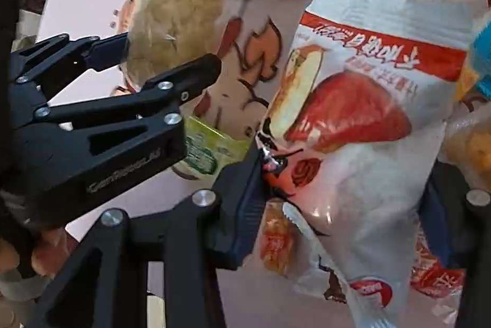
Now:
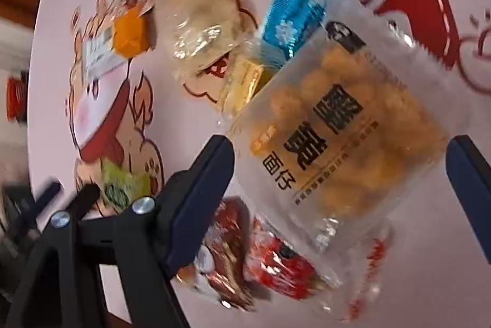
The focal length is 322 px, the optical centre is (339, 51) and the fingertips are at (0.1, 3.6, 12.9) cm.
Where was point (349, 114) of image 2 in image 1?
out of view
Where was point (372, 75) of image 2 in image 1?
out of view
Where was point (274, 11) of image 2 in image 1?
out of view
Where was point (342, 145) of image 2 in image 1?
out of view
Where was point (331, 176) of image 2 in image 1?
out of view
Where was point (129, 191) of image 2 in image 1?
[222, 155]
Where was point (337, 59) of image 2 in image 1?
out of view
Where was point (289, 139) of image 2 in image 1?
out of view
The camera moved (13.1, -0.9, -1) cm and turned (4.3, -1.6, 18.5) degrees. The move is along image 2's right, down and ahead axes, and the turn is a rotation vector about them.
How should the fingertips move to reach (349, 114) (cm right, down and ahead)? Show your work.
Match in image 1: out of view, so can't triangulate
Depth by eye ≈ 13.1 cm
Right of the camera = (x − centre x) × depth ÷ focal length = (349 − 339) × 13.1 ÷ 322 = 0.4 cm
Down from the camera = (y − centre y) × depth ÷ focal length = (114 − 51) × 13.1 ÷ 322 = 2.6 cm
From the fingertips = (right, down, depth) − fingertips = (0.4, 2.6, 13.1) − (0.1, 3.6, 12.9) = (0.3, -1.0, 0.2) cm
Between the fingers? yes
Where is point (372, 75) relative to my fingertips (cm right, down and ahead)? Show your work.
Match in image 1: out of view, so can't triangulate
Depth by eye ≈ 13.5 cm
Right of the camera = (x − centre x) × depth ÷ focal length = (372 − 339) × 13.5 ÷ 322 = 1.4 cm
Down from the camera = (y − centre y) × depth ÷ focal length = (75 − 51) × 13.5 ÷ 322 = 1.0 cm
From the fingertips = (right, down, depth) − fingertips = (1.4, 1.0, 13.5) − (0.1, 3.6, 12.9) = (1.3, -2.6, 0.6) cm
Between the fingers? no
